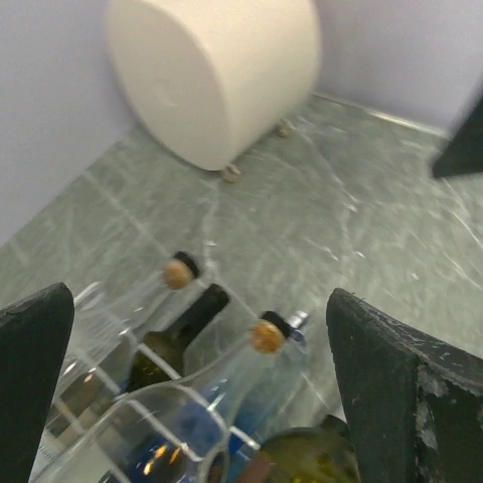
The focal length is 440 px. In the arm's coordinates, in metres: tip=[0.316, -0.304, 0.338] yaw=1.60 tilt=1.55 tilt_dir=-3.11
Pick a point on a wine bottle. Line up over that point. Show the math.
Wine bottle: at (156, 442)
Going straight down, the gripper lands at: (251, 475)
Gap right in the picture: about -0.049 m
Gap up in the picture: about -0.011 m (as if seen from straight overhead; perspective puts the point's pixel above the landing spot)
Picture right, in the arm's axes = (cos(yaw), sin(yaw)) = (cos(1.60), sin(1.60)) = (-0.029, 1.000)
Picture up, in the arm's axes = (-sin(yaw), cos(yaw)) = (-1.000, -0.029)
Move = gap right * picture right + gap up * picture up = -0.049 * (-0.029, 1.000) + (-0.011) * (-1.000, -0.029) = (0.012, -0.049) m
New position = tip + move = (0.316, -0.304) + (0.012, -0.049) = (0.328, -0.353) m
Distance to move = sqrt(0.012^2 + (-0.049)^2) = 0.050 m
Already lined up (within 0.02 m)? 0.050 >= 0.02, so no
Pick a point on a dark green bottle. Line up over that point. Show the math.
Dark green bottle: at (168, 341)
Going straight down, the gripper lands at: (251, 475)
Gap right in the picture: about -0.075 m
Gap up in the picture: about 0.110 m
Picture right, in the arm's axes = (cos(yaw), sin(yaw)) = (cos(1.60), sin(1.60)) = (-0.029, 1.000)
Picture up, in the arm's axes = (-sin(yaw), cos(yaw)) = (-1.000, -0.029)
Move = gap right * picture right + gap up * picture up = -0.075 * (-0.029, 1.000) + 0.110 * (-1.000, -0.029) = (-0.108, -0.078) m
New position = tip + move = (0.316, -0.304) + (-0.108, -0.078) = (0.208, -0.382) m
Distance to move = sqrt((-0.108)^2 + (-0.078)^2) = 0.133 m
Already lined up (within 0.02 m)? 0.133 >= 0.02, so no
